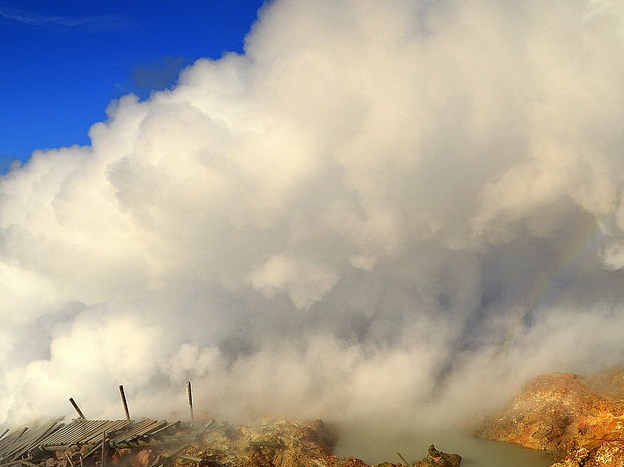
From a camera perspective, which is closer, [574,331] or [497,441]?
[497,441]

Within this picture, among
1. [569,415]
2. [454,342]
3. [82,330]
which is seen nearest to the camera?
[569,415]

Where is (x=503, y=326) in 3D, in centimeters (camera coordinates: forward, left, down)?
(1983, -731, 358)

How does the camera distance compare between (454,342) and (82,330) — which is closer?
(82,330)

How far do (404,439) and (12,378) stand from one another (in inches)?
452

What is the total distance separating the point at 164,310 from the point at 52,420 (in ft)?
14.1

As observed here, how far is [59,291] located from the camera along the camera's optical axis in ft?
54.3

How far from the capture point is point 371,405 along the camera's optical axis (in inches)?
608

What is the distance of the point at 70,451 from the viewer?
1118 centimetres

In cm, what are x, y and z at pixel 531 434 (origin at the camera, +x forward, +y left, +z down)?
(1304, -557, 511)

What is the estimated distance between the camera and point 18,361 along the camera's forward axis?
16.1 meters

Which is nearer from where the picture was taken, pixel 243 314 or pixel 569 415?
pixel 569 415

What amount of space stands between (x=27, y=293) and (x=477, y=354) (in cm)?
1486

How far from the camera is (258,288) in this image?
17.0 meters

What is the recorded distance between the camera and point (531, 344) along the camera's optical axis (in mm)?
17416

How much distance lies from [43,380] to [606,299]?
1956 centimetres

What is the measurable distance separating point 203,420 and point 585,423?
376 inches

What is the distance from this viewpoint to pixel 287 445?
38.1ft

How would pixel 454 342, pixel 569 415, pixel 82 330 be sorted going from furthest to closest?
1. pixel 454 342
2. pixel 82 330
3. pixel 569 415

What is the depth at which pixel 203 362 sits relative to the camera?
15.3m

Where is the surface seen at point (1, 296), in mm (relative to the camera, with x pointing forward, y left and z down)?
(16738, 9952, 2043)

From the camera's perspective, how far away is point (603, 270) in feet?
68.1

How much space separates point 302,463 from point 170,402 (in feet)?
17.2
